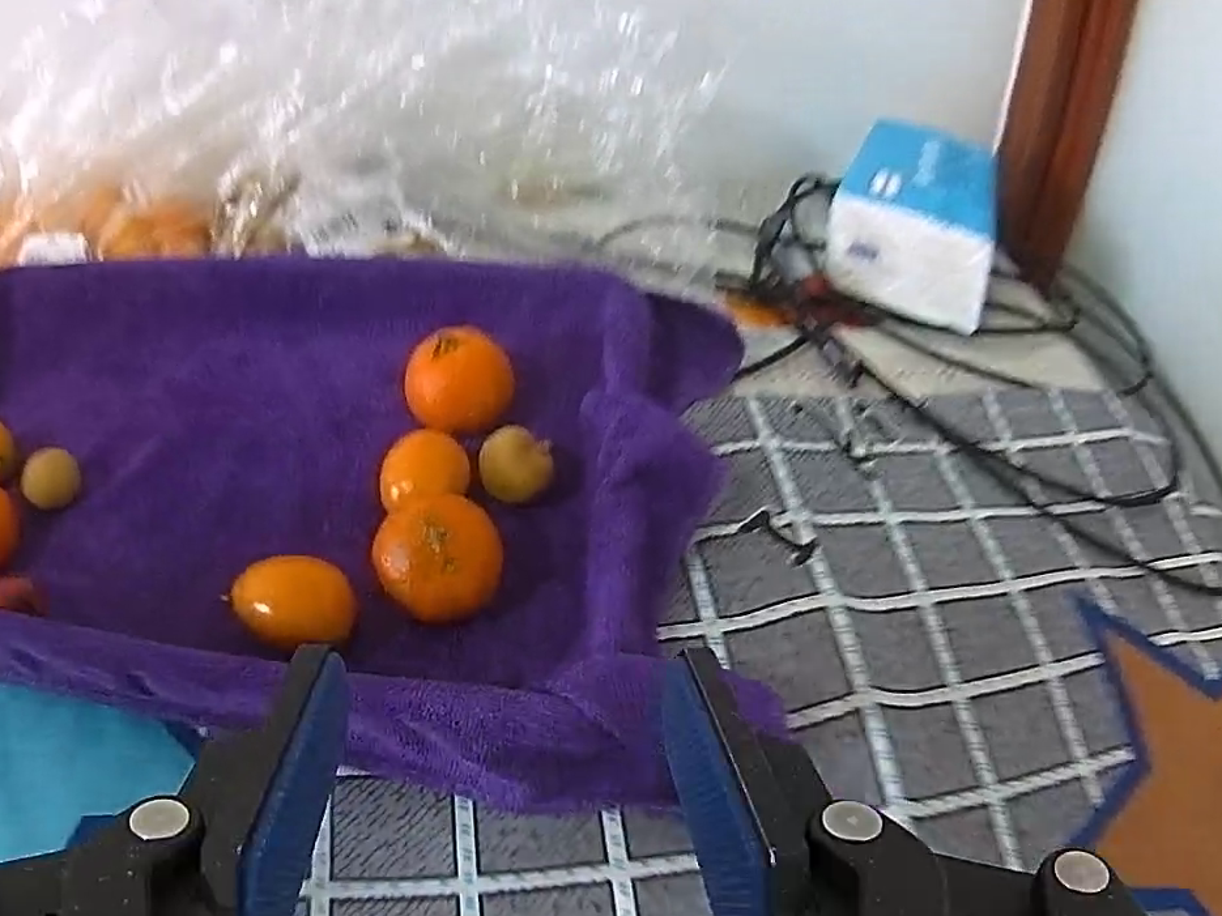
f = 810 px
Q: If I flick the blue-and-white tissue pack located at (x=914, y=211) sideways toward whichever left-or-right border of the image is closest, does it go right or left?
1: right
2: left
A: 1
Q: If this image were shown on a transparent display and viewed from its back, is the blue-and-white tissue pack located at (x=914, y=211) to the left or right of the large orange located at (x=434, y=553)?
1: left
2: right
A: 1
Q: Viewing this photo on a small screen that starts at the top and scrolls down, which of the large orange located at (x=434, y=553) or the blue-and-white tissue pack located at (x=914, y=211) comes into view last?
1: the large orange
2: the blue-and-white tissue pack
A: 1
